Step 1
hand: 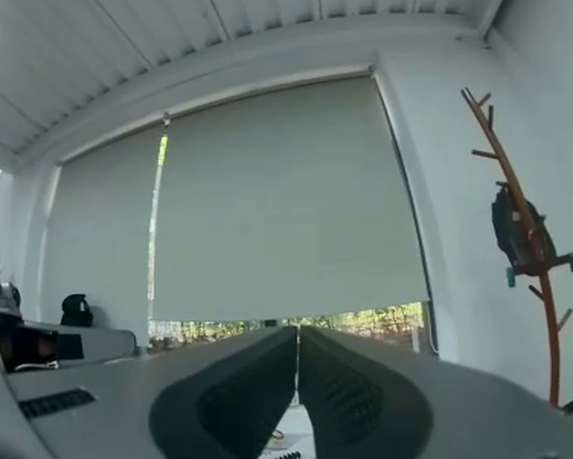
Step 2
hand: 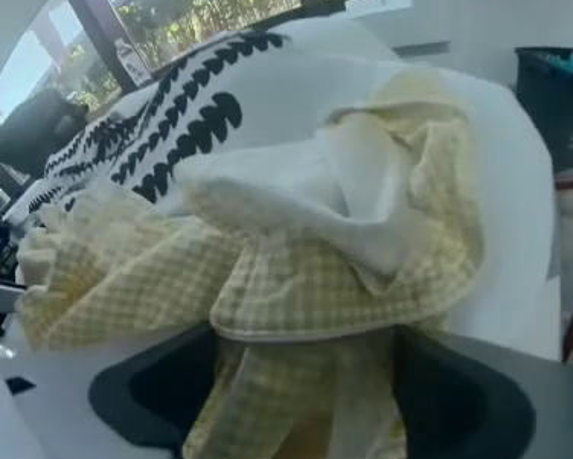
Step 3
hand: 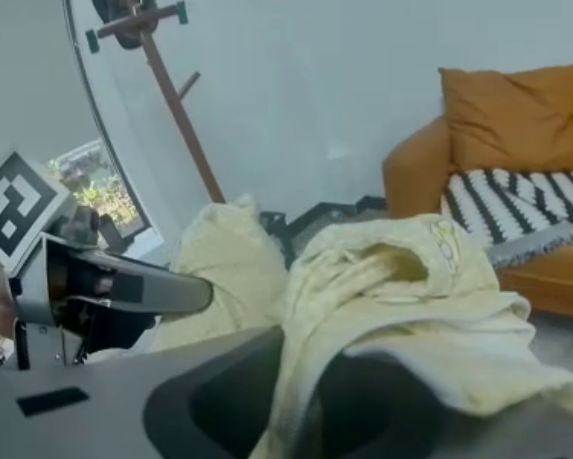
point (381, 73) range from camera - 0.9 meters
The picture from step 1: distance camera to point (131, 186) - 1.7 meters
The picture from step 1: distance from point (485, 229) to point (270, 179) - 1.3 meters
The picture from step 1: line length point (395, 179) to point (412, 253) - 0.5 meters
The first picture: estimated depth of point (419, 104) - 1.2 meters
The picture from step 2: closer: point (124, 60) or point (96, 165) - point (96, 165)
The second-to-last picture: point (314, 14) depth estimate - 0.5 meters
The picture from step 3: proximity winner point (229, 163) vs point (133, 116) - point (133, 116)
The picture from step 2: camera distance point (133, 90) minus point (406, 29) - 0.3 meters
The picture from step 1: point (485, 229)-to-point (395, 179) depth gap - 0.4 meters
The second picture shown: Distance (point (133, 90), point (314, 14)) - 0.7 meters
